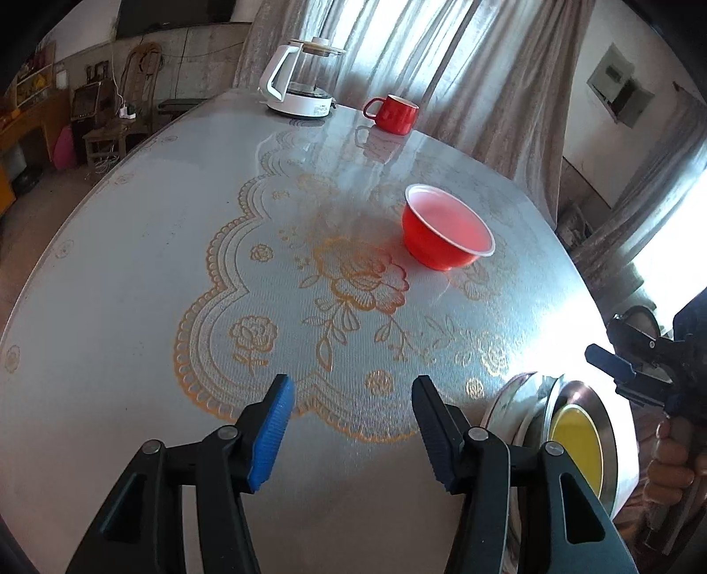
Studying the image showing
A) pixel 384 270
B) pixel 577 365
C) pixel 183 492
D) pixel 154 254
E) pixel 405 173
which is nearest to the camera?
pixel 183 492

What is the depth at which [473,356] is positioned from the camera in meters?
0.238

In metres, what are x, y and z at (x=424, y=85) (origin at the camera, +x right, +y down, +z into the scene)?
(0.455, -1.372, 1.209)

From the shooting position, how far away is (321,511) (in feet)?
0.426

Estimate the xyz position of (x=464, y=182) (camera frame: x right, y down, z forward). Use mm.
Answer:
(244, -270, 503)

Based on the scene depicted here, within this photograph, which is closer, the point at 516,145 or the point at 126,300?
the point at 126,300

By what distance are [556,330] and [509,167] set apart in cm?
156.8

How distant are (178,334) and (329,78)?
1.725m

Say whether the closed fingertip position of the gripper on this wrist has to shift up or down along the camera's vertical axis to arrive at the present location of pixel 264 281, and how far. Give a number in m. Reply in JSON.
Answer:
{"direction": "up", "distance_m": 0.056}

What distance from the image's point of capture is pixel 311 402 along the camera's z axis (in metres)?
0.168

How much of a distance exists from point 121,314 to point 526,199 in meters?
0.973

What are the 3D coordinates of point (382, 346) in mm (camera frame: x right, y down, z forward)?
(25, 30, 210)

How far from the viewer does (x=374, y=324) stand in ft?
0.721

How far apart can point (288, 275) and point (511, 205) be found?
60.6cm

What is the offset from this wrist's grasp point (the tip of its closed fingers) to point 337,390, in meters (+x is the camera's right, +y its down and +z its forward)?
(-0.009, 0.021, 0.048)

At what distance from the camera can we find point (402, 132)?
534 mm

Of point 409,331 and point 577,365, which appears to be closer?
point 409,331

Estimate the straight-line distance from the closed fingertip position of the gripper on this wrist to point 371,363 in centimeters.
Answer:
7.0

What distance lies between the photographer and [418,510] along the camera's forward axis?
145 mm

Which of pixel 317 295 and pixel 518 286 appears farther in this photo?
pixel 518 286

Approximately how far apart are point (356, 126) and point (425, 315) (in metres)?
0.474

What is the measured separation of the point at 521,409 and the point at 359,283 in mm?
172

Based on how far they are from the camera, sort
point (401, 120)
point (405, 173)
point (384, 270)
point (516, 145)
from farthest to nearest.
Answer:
point (516, 145) → point (401, 120) → point (405, 173) → point (384, 270)

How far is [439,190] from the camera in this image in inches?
11.67

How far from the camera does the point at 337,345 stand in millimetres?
198

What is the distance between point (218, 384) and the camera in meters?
0.153

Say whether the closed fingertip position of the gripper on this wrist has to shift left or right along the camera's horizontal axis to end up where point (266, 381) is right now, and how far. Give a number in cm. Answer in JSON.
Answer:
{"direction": "left", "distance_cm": 5.5}
